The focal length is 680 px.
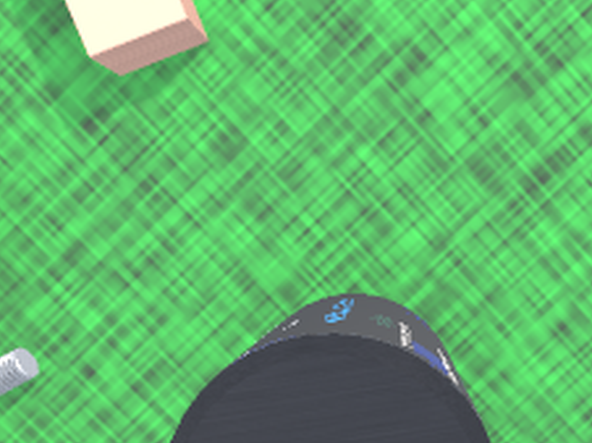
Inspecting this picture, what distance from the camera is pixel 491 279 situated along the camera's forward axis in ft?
0.794

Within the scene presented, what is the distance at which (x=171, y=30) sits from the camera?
0.778 ft

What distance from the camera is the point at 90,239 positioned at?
0.860 feet

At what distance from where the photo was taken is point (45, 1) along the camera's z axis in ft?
0.871

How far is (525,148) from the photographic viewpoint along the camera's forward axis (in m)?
0.242

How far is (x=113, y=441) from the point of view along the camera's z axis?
26.0 cm
